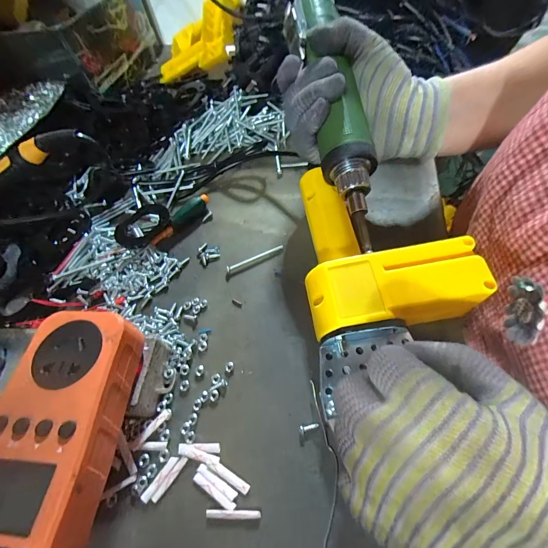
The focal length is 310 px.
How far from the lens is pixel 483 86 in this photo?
252 millimetres

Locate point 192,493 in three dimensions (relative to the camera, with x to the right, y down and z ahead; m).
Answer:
(-0.050, 0.136, 0.195)

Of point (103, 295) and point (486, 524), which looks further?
point (103, 295)

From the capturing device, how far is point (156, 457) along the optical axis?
20.5cm

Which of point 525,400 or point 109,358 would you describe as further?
point 109,358

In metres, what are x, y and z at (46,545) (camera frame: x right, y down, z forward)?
(-0.098, 0.117, 0.135)

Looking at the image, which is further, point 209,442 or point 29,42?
point 29,42

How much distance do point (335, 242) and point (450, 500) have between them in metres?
0.159

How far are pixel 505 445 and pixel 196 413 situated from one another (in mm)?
176

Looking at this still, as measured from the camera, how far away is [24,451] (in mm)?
156

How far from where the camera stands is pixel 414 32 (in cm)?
40.4

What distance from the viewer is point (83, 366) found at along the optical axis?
17.9cm

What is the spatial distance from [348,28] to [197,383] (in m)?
0.290

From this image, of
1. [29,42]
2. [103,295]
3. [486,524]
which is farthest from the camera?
[29,42]

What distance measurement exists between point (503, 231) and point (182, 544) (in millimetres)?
269

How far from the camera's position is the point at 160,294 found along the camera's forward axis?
282 millimetres

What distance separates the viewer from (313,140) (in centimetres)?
25.1

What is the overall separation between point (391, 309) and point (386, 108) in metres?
0.159

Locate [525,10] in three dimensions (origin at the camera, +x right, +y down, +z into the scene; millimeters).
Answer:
(644, -675, 804)

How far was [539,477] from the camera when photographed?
0.393ft

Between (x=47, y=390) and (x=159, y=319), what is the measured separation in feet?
0.324

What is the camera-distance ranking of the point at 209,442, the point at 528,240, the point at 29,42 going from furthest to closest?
the point at 29,42, the point at 209,442, the point at 528,240

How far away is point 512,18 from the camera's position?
79.4 cm
